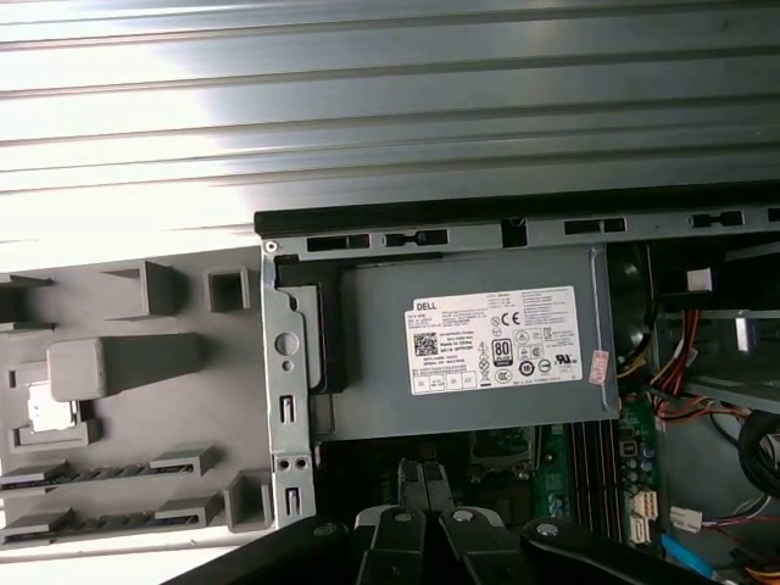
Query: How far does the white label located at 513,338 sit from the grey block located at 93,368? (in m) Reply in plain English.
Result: The straight-line distance between the grey block located at 93,368 and the white label located at 513,338 is 0.197 m.
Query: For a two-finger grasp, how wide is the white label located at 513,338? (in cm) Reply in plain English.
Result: The width across the white label located at 513,338 works out to 4.2 cm.
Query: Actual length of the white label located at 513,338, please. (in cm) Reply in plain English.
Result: From one end to the other, the white label located at 513,338 is roughly 7.8 cm.
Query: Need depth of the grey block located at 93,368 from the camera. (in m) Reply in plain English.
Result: Along the camera's viewing axis, the grey block located at 93,368 is 0.226 m out.
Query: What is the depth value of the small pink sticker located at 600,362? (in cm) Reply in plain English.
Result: From where the picture was taken, the small pink sticker located at 600,362 is about 21.6 cm away.
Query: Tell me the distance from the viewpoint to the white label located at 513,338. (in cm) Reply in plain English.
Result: The distance between the lens and the white label located at 513,338 is 21.6 cm.
